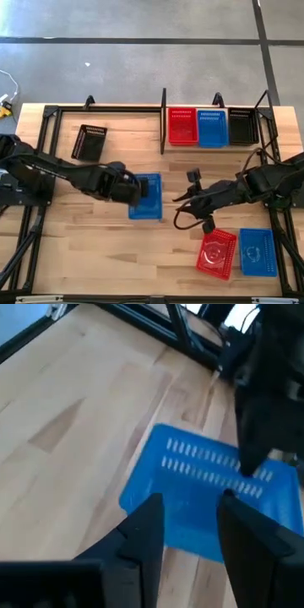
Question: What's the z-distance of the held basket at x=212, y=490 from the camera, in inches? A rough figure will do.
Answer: 11 inches

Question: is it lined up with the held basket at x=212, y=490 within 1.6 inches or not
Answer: nope

